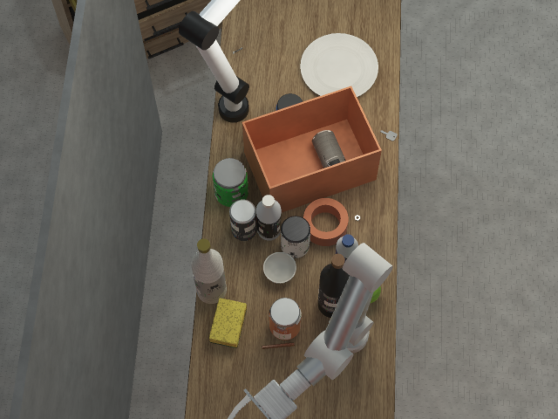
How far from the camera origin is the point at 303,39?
3044 mm

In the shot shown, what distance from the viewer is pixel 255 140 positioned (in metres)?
2.852

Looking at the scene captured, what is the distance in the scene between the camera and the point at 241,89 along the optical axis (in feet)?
9.225

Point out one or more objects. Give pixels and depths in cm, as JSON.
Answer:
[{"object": "jar", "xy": [230, 182], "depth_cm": 272.9}]

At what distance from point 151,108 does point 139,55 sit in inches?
13.24

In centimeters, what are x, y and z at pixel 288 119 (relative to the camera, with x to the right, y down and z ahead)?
(2.4, -23.5, 281.0)

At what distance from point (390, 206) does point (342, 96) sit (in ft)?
1.029

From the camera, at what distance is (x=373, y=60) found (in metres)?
2.997

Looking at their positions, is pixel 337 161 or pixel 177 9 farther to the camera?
pixel 177 9

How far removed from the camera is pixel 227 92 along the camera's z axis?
2.814 meters

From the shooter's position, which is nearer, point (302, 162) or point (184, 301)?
point (302, 162)

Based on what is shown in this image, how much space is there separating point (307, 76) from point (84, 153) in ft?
2.284

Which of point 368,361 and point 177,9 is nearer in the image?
point 368,361

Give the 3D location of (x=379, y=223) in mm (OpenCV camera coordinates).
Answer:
(262, 37, 2812)

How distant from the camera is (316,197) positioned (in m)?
2.824

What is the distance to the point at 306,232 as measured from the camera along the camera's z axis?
268.4 centimetres

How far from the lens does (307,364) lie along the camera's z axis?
92.48 inches

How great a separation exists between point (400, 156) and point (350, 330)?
1666 mm
